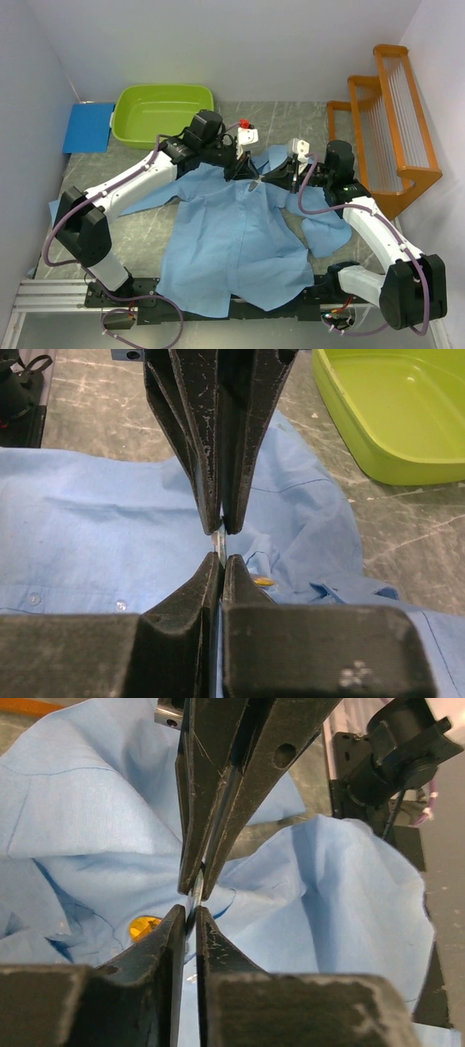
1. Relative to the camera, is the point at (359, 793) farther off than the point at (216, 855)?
Yes
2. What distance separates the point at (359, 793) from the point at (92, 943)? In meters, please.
Approx. 0.383 m
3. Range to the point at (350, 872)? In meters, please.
Approx. 0.364 m
